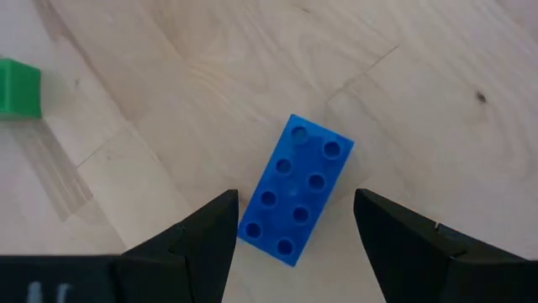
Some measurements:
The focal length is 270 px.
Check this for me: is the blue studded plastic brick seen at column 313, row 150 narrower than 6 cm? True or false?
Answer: True.
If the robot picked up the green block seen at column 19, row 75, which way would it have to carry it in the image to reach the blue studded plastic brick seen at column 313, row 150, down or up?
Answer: down
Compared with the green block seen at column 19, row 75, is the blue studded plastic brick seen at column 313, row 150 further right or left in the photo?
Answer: right
